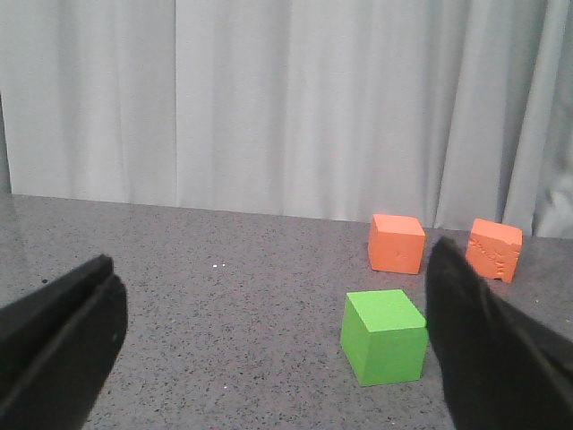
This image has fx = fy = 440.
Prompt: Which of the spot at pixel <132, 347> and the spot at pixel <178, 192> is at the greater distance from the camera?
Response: The spot at pixel <178, 192>

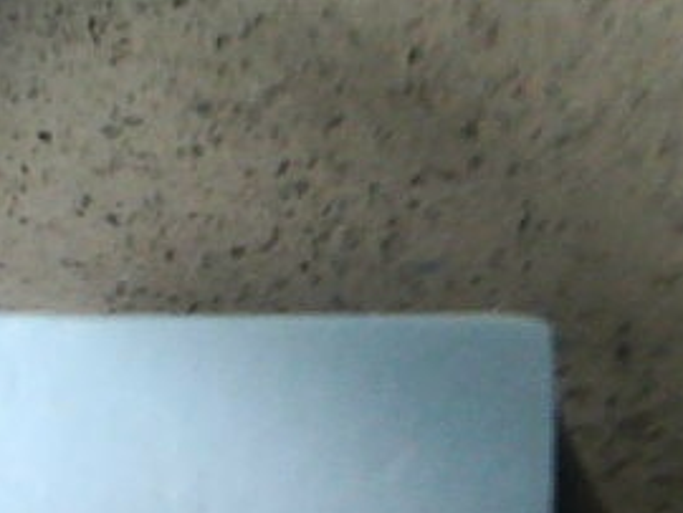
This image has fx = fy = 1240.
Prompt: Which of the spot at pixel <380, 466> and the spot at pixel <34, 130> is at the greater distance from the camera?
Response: The spot at pixel <34, 130>

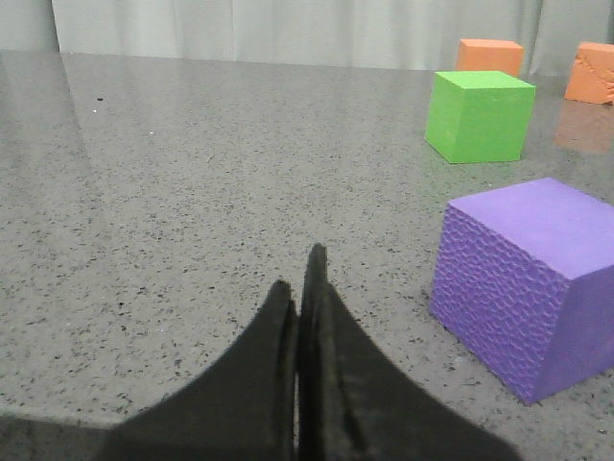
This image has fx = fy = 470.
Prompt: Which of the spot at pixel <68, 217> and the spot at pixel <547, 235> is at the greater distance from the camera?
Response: The spot at pixel <68, 217>

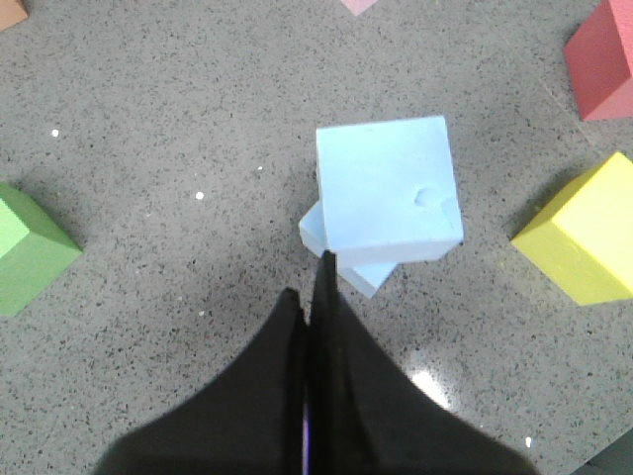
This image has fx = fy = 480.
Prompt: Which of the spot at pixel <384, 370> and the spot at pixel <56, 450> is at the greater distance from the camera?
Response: The spot at pixel <56, 450>

